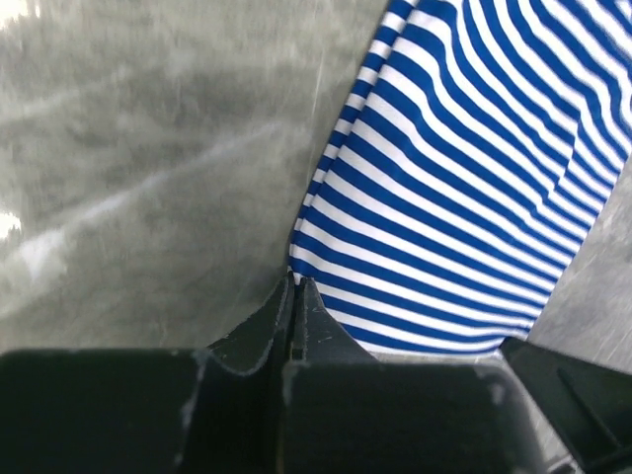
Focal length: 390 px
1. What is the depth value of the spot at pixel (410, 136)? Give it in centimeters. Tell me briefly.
The camera is separated from the spot at pixel (410, 136) by 14.5 centimeters.
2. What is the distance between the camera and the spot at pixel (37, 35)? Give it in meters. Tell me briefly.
From the viewpoint of this photo, the spot at pixel (37, 35) is 0.090 meters away.
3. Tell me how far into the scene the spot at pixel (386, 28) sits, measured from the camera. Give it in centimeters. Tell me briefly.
Relative to the camera, the spot at pixel (386, 28) sits at a depth of 13.5 centimeters.
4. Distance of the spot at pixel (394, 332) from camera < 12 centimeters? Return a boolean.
false
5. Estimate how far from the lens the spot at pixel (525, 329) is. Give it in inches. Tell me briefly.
In camera coordinates, the spot at pixel (525, 329) has a depth of 10.3 inches.
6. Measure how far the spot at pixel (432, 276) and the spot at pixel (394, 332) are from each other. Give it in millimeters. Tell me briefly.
Straight-line distance, the spot at pixel (432, 276) to the spot at pixel (394, 332): 32 millimeters.
